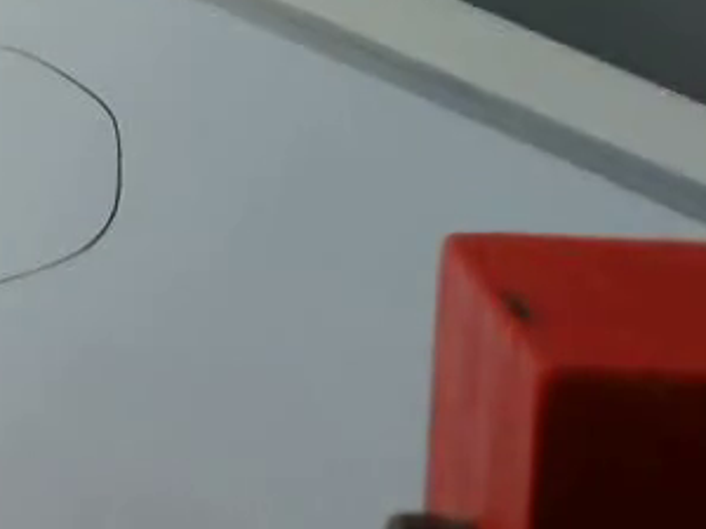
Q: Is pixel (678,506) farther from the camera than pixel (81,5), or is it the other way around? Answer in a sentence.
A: Between pixel (678,506) and pixel (81,5), the greater distance from the camera belongs to pixel (81,5).
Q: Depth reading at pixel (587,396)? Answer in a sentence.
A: Looking through the camera, pixel (587,396) is about 0.096 meters away.
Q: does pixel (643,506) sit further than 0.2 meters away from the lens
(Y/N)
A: N
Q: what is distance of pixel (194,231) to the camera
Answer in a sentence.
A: From the viewpoint of this photo, pixel (194,231) is 0.569 meters away.
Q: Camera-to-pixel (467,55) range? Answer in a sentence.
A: The camera sees pixel (467,55) at a depth of 0.639 meters.
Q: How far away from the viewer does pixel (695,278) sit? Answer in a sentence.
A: The range from the camera to pixel (695,278) is 0.119 meters.
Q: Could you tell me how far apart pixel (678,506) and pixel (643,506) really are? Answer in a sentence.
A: Pixel (678,506) and pixel (643,506) are 0.002 meters apart.
